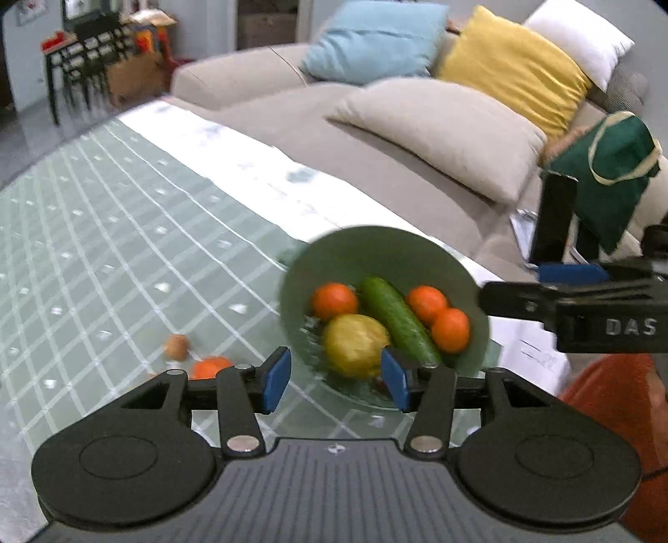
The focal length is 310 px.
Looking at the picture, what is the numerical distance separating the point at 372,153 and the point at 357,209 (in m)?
0.187

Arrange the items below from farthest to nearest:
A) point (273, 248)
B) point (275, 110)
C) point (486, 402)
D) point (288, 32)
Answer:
point (288, 32), point (275, 110), point (273, 248), point (486, 402)

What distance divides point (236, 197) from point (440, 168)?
37.3 cm

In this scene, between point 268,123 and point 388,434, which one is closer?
point 388,434

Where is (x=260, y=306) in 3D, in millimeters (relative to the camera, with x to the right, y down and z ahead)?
(-85, 31, 342)

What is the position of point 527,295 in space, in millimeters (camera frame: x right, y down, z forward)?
(99, 8, 139)

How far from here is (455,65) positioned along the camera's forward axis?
730 mm

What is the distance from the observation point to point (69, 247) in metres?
0.357

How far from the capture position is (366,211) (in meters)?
0.469

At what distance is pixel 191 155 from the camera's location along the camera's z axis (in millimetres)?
533

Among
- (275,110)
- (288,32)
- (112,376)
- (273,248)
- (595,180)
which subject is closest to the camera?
(112,376)

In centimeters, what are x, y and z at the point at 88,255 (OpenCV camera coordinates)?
(-36.6, -3.5, 35.3)

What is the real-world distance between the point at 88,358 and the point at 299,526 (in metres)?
0.362

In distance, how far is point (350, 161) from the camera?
1.824 ft

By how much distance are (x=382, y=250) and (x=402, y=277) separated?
0.041m

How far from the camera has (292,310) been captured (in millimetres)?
286

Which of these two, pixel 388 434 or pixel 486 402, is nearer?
pixel 486 402

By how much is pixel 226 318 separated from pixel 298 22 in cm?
304.5

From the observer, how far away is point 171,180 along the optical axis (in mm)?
475

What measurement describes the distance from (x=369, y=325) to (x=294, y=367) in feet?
0.291

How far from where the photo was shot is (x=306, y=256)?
30.0 centimetres

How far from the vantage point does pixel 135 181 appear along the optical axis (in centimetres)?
46.9

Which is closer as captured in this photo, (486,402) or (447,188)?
(486,402)
